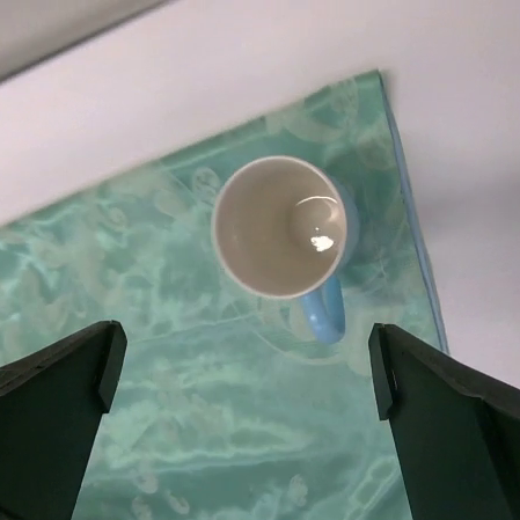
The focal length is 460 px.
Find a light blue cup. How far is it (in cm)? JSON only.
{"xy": [284, 225], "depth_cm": 34.6}
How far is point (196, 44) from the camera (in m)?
0.373
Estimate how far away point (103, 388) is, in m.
0.137
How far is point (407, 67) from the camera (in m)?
0.320
